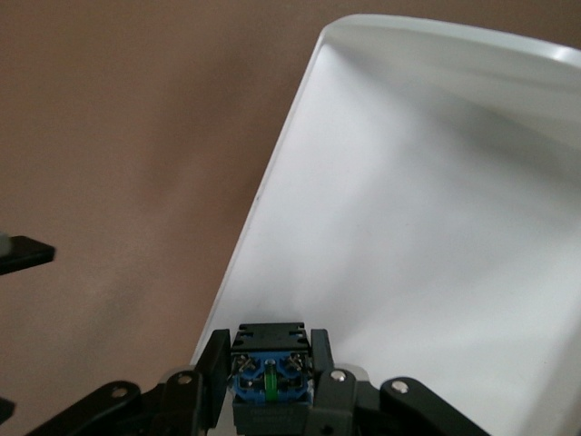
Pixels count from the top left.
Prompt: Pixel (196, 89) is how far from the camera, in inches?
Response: The distance between the lens and pixel (196, 89) is 13.8 inches.

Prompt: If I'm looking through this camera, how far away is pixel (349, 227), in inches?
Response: Measured from the camera, pixel (349, 227) is 6.6 inches away.

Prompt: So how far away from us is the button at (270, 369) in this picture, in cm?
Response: The camera is separated from the button at (270, 369) by 14.3 centimeters.

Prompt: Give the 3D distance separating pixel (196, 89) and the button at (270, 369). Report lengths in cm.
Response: The segment joining pixel (196, 89) and the button at (270, 369) has a length of 29.5 centimeters.

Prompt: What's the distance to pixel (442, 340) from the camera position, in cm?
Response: The camera sees pixel (442, 340) at a depth of 17.9 centimeters.

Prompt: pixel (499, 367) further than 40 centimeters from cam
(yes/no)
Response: No.

